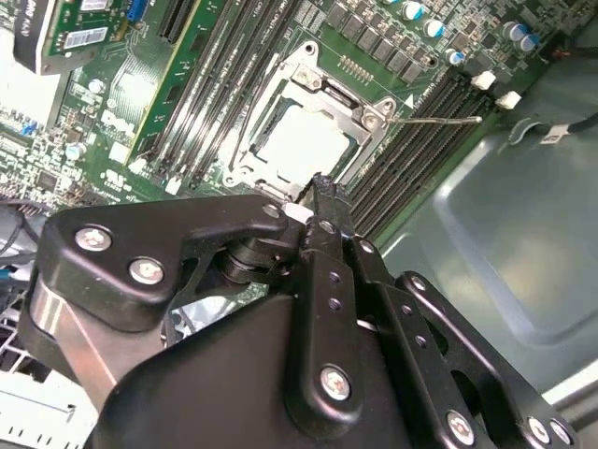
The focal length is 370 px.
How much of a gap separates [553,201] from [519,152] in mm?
44

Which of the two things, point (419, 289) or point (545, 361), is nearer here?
point (419, 289)

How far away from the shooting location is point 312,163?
22.9 centimetres

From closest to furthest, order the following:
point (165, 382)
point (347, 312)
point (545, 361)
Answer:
1. point (165, 382)
2. point (347, 312)
3. point (545, 361)

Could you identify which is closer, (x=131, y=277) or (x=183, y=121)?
(x=131, y=277)

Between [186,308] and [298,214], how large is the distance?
22.8cm

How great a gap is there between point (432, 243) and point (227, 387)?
19.4 centimetres

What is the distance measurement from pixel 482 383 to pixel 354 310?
0.041m

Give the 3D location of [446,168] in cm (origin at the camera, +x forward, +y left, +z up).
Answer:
(24.0, -9.7, 3.5)

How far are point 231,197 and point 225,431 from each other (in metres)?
0.067

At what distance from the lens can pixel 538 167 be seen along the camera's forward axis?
18.8 cm

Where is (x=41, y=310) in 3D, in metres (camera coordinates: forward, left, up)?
(0.070, 0.049, -0.017)

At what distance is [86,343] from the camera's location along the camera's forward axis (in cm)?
6.3

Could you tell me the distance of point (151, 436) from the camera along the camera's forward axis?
4.8 cm

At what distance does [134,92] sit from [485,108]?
0.205 meters

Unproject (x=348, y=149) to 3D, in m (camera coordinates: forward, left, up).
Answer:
(0.228, -0.031, 0.045)

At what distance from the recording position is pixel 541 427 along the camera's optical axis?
0.080m

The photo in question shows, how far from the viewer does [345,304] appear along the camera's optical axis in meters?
0.084

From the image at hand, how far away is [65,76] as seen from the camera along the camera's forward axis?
0.204 meters

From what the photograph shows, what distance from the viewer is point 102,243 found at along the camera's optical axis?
6.9 cm

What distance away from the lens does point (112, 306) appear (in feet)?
0.212

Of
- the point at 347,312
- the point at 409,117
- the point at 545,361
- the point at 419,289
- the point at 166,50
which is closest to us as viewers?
the point at 347,312

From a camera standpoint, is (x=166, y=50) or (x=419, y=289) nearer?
(x=419, y=289)
